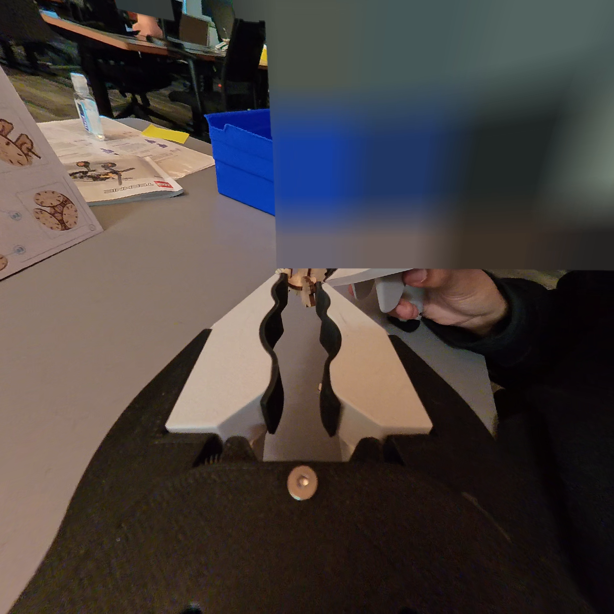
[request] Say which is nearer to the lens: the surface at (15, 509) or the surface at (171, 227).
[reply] surface at (15, 509)
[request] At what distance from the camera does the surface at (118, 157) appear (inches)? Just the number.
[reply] 15.7
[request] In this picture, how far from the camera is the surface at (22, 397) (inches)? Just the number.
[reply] 6.4
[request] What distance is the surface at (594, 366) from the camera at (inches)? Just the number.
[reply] 7.5
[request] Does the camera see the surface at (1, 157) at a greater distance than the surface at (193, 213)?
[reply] No
